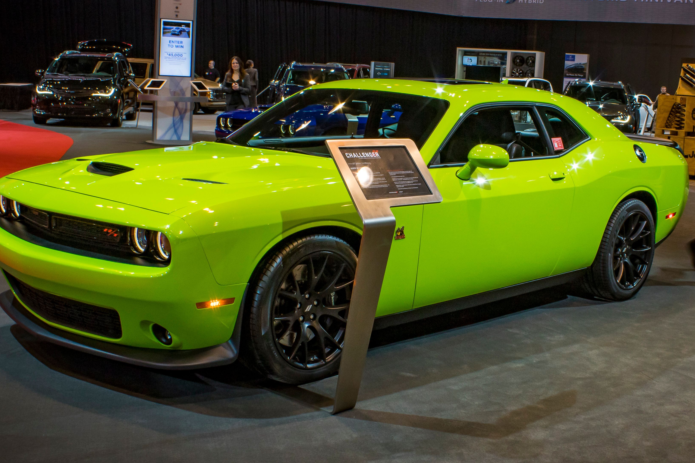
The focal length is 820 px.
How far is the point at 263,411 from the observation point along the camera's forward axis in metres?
3.52

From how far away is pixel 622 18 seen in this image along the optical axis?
24.3 metres

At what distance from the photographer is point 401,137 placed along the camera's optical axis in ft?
13.5

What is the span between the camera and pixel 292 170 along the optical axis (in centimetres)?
388

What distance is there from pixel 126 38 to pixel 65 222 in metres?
22.4

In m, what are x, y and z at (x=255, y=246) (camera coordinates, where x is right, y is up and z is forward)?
(-0.38, -0.06, 3.43)

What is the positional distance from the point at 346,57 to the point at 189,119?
14.8 metres

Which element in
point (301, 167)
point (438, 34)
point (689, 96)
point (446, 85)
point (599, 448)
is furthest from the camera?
point (438, 34)

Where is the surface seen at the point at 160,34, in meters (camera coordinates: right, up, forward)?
(-3.54, 3.76, 15.94)

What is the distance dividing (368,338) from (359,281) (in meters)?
0.26

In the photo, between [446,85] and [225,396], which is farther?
[446,85]

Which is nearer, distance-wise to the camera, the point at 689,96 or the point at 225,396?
the point at 225,396

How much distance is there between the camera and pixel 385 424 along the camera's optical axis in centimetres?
343

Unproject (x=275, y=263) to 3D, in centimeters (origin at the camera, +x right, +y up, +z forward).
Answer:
(-30, -14, 350)

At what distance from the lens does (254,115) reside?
12.4m

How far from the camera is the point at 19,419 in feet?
11.1

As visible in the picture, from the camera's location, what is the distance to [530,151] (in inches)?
191

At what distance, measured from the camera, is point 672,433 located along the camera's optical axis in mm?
3426

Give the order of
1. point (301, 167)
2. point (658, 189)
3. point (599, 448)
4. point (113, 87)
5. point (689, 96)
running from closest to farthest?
point (599, 448)
point (301, 167)
point (658, 189)
point (689, 96)
point (113, 87)

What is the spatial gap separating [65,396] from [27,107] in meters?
20.3

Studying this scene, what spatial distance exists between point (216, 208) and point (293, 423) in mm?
927

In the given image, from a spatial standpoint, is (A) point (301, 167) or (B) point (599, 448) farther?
(A) point (301, 167)

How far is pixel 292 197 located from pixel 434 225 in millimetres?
813
